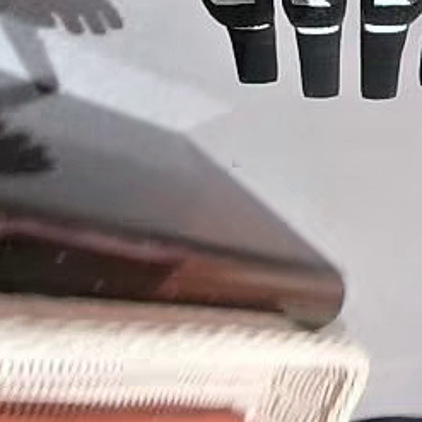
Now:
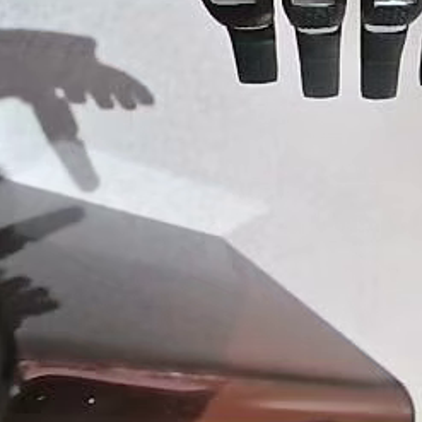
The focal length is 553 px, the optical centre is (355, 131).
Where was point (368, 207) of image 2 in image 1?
[327, 115]
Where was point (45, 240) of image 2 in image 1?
[13, 117]
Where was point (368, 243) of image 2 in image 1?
[324, 149]
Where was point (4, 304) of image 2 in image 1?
out of view
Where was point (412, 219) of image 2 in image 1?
[369, 130]
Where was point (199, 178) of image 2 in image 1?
[163, 73]
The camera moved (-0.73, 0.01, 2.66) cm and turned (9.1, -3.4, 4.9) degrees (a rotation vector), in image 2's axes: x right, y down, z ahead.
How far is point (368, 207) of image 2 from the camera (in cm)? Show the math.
Match in image 1: (327, 115)
Lens distortion: small
Corrected for the turn = (327, 115) rotated by (-9.1, 3.4, -4.9) degrees = (362, 204)
Disparity in x = 362 − 368 = -6 px, too small to triangulate
Estimated depth ≈ 72.0 cm
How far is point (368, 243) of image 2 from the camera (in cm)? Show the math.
Match in image 1: (324, 149)
Lens distortion: small
Corrected for the turn = (324, 149) rotated by (-9.1, 3.4, -4.9) degrees = (362, 239)
Disparity in x = 362 − 368 = -6 px, too small to triangulate
Estimated depth ≈ 72.1 cm
